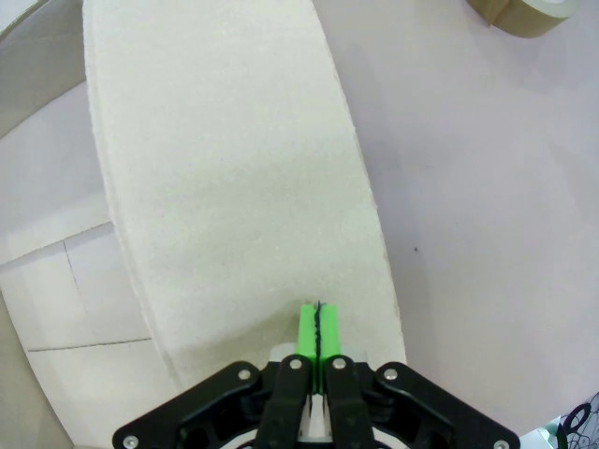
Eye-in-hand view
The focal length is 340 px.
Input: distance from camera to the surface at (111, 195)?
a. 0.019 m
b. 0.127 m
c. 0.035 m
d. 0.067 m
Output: b
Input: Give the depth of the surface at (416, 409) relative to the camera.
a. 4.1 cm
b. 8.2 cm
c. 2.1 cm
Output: b
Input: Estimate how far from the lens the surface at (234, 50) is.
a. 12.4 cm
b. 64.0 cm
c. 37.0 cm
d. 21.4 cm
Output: a
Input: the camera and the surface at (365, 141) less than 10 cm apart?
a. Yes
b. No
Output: b
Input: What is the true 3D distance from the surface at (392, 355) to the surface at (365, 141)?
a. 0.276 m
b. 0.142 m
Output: b
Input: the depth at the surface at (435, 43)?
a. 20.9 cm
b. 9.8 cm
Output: a
